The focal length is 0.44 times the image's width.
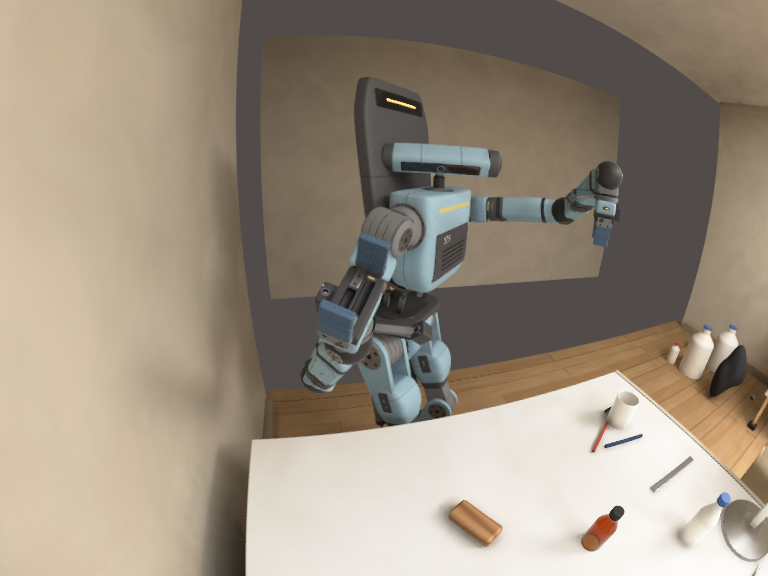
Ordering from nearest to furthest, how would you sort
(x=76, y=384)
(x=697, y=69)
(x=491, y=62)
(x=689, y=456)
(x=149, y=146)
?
(x=76, y=384)
(x=149, y=146)
(x=689, y=456)
(x=697, y=69)
(x=491, y=62)

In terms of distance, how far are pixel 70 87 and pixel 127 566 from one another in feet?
2.488

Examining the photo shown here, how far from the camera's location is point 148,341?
61.1 cm

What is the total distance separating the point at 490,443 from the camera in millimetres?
921

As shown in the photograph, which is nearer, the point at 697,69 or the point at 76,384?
the point at 76,384

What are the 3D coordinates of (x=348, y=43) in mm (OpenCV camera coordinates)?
(-379, -2611, 2968)

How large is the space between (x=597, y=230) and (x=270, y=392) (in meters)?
2.311

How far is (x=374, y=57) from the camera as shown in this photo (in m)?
3.088

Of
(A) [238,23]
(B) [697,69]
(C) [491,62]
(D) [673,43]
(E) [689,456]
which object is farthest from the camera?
(C) [491,62]

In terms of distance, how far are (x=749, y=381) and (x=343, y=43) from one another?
579.3cm

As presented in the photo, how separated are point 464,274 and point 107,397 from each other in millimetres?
4221

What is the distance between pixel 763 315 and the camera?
2.048 metres

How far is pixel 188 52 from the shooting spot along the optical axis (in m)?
0.740

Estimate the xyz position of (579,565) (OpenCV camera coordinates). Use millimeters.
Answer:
(454, 644, 508)

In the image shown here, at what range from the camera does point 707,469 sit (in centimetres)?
64.3

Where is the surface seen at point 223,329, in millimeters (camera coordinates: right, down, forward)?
(-658, 170, 1282)

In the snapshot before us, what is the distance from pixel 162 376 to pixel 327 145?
3213 millimetres

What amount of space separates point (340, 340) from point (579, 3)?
279.5cm

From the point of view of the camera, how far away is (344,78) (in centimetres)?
312.0

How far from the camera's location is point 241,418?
54.64 inches

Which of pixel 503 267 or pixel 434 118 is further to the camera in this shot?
pixel 503 267

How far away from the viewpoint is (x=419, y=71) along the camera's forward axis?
3.245 metres

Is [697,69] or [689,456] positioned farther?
[697,69]
